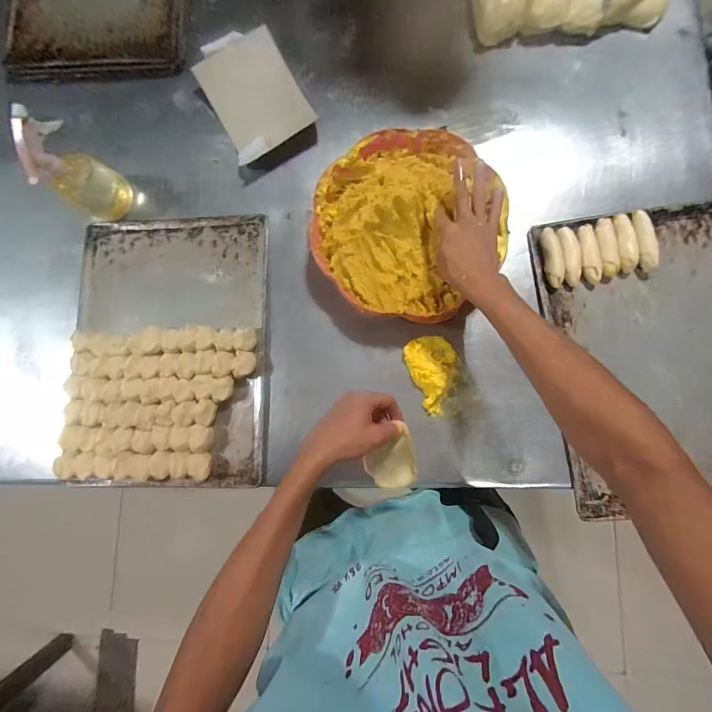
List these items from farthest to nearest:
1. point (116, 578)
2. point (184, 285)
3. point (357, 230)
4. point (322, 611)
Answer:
point (116, 578) → point (184, 285) → point (357, 230) → point (322, 611)

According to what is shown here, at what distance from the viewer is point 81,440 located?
58.3 cm

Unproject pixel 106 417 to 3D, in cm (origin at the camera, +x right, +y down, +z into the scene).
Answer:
(-39.7, 9.7, 58.6)

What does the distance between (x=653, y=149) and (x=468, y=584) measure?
691 mm

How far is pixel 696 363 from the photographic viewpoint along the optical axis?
551 millimetres

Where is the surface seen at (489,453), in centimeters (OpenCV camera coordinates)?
(20.4, 14.9, 56.5)

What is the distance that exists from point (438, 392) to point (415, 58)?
1.913 feet

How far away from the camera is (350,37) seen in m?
0.651

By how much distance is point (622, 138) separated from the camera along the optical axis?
603mm

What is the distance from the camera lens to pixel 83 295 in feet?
2.081

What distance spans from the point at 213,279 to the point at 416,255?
13.40 inches

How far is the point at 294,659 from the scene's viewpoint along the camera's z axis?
36.9 centimetres

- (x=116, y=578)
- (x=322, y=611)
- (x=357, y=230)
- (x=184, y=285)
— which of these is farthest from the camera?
(x=116, y=578)

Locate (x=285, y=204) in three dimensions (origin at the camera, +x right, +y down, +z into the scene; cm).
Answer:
(-11.8, -25.7, 62.4)

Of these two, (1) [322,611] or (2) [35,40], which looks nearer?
(1) [322,611]

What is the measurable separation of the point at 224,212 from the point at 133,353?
0.292 meters

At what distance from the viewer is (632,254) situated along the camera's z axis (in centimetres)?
55.6

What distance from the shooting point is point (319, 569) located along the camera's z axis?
1.613 ft

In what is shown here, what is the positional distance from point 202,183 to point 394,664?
0.731m

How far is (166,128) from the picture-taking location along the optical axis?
66.3 cm

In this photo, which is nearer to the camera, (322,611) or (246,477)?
(322,611)

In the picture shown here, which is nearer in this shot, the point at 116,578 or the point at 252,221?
the point at 252,221

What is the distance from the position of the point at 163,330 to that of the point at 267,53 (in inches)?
20.40
